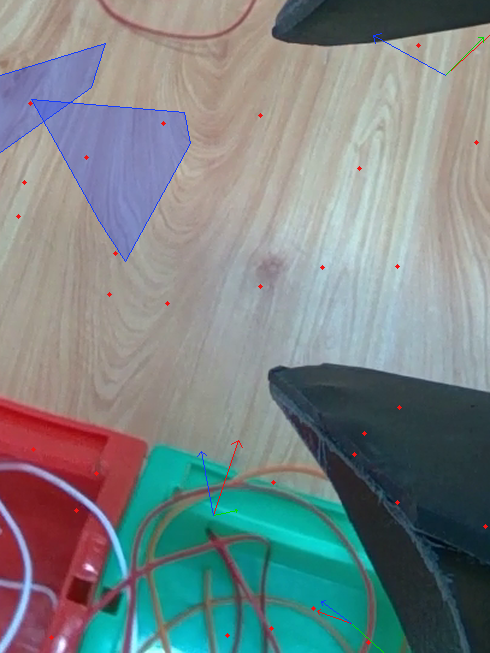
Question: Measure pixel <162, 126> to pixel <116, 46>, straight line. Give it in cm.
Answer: about 5.5 cm

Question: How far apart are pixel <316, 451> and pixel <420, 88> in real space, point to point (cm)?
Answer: about 33.7 cm

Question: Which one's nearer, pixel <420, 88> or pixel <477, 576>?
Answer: pixel <477, 576>

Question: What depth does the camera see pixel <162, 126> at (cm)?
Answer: about 39.0 cm

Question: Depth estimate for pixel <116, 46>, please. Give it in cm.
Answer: about 40.0 cm

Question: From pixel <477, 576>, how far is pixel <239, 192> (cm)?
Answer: about 32.5 cm

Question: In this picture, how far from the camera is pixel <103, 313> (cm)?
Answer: about 35.8 cm

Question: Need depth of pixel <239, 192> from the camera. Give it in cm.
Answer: about 38.3 cm

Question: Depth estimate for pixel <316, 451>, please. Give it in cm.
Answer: about 12.2 cm

